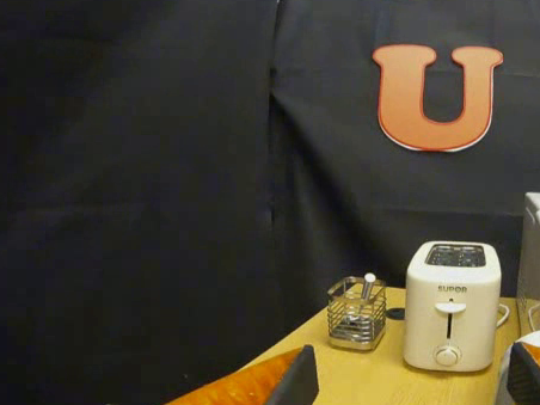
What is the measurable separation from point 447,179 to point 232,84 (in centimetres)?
53.8

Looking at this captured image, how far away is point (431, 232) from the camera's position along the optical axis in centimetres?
78.4

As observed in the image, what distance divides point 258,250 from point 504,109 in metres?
0.675

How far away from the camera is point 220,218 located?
82.4cm

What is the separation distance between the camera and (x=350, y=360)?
46.7 cm

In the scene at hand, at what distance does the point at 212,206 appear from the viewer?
31.87 inches

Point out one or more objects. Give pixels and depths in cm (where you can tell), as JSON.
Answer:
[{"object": "wire utensil holder", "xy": [356, 312]}, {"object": "white toaster", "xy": [450, 321], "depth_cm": 38.3}]

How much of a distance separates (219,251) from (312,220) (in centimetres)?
24.5

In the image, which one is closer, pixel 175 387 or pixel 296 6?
pixel 175 387

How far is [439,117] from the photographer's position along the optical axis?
2.531 feet

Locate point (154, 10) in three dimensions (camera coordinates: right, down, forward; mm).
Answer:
(-278, -418, 671)

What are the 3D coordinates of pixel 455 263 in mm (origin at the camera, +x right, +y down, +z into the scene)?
(225, 89, 426)

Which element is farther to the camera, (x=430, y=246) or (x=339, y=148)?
(x=339, y=148)

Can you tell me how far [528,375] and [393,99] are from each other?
81.0 centimetres

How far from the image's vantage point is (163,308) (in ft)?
2.451

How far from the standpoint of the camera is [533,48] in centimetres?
66.1

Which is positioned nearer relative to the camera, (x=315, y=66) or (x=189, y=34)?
(x=189, y=34)

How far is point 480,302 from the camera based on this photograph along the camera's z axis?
371 millimetres
